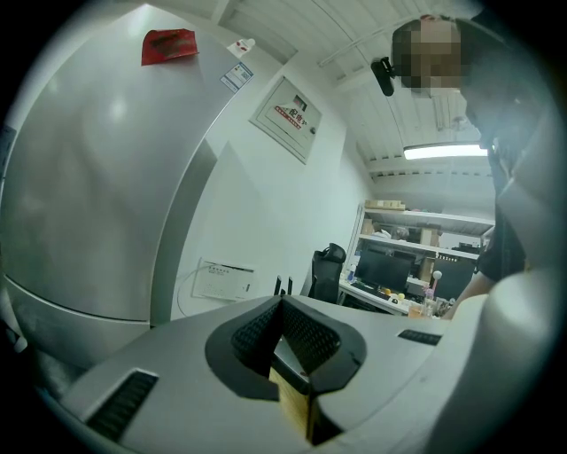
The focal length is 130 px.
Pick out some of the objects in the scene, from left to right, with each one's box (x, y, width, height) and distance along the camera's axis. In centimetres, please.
- grey electrical panel box: [250, 77, 71, 86]; 74.7 cm
- black office chair: [308, 243, 38, 60]; 120.8 cm
- white desk: [339, 279, 69, 37]; 130.0 cm
- black computer monitor: [355, 251, 56, 40]; 141.8 cm
- cardboard box: [361, 219, 14, 16]; 187.5 cm
- cardboard box: [365, 200, 41, 10]; 172.6 cm

